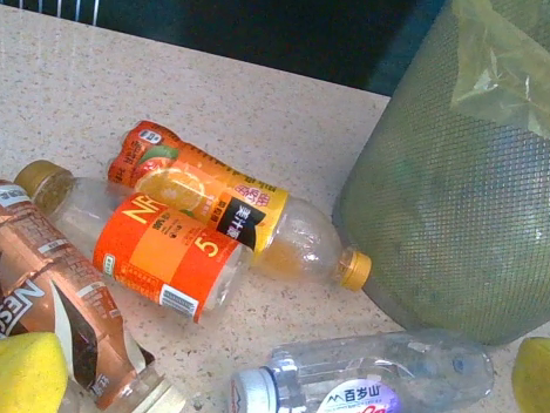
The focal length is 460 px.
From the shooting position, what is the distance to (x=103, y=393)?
0.236 m

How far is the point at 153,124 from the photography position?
1.097ft

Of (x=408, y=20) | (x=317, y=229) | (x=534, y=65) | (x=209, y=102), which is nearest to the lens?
(x=534, y=65)

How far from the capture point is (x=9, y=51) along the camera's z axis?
0.429 m

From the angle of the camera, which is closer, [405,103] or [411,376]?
[411,376]

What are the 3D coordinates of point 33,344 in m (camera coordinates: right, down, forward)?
(-0.045, 0.025, 0.085)

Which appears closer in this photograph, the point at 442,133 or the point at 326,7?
the point at 442,133

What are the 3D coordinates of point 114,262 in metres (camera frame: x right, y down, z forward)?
(-0.097, 0.033, 0.278)

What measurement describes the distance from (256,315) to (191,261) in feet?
0.282

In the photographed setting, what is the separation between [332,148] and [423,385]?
0.293 m

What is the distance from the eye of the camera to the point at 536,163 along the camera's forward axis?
253 millimetres

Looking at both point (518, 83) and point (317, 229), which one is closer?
point (518, 83)

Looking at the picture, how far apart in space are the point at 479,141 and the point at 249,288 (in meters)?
0.191

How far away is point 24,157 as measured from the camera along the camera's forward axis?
353 millimetres

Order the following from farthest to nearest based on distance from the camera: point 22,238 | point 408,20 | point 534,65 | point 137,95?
point 408,20, point 137,95, point 22,238, point 534,65

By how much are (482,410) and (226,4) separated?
0.478 meters

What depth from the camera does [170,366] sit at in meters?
0.287

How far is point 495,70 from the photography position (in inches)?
9.11

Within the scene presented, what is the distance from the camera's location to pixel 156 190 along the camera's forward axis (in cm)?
31.9

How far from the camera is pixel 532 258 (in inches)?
11.32

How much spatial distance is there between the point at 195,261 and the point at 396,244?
0.159 metres

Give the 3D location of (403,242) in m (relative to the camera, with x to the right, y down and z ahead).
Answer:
(0.097, 0.027, 0.342)

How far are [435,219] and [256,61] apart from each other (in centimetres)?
36.0
